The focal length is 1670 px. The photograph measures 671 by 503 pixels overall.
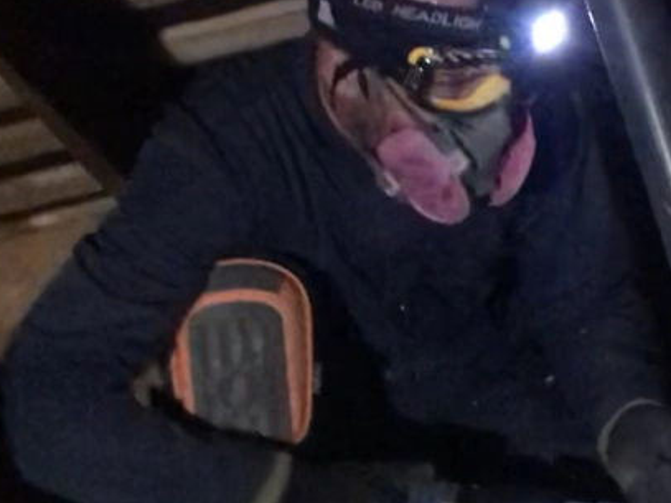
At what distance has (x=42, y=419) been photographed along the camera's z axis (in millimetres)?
1864

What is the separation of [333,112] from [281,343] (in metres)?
0.28

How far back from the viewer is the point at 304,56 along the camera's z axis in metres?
1.92

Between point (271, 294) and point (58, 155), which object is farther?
point (58, 155)

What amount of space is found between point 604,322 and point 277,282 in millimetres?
498

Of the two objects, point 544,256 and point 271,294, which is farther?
point 544,256

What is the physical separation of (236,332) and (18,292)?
0.57 metres

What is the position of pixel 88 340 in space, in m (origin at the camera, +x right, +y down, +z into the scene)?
(-0.28, 0.10, 1.87)

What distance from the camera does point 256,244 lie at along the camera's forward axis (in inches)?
76.6

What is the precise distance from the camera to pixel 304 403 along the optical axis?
1.82 metres

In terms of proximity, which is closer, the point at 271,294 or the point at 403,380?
the point at 271,294

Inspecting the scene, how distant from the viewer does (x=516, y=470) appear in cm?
215

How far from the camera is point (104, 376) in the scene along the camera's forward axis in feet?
6.07

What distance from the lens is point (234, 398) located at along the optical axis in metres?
1.81

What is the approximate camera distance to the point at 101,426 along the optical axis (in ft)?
6.01

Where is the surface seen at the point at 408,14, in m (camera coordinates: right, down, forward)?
(0.07, -0.24, 1.71)

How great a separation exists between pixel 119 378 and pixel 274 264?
8.5 inches

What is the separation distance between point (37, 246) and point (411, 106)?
2.25 feet

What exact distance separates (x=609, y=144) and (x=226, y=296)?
83 cm

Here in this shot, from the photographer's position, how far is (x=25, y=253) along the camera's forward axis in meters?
2.26

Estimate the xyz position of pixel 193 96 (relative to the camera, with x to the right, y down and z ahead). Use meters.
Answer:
(-0.17, -0.18, 1.97)
